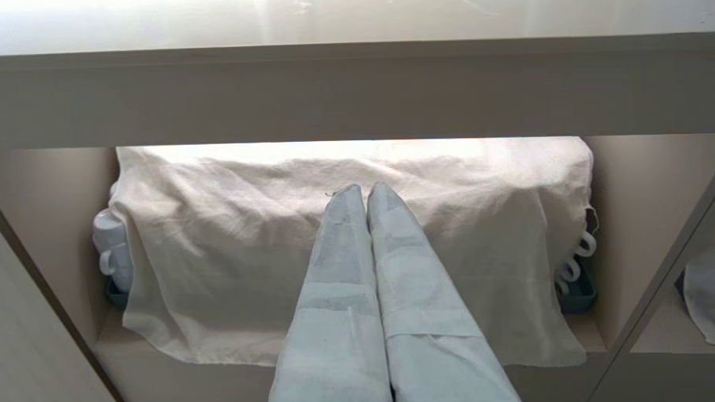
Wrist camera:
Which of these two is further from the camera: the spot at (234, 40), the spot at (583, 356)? spot at (583, 356)
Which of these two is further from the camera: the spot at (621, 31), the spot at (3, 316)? spot at (3, 316)
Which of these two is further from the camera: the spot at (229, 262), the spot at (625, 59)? spot at (229, 262)
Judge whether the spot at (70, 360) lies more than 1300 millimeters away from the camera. no
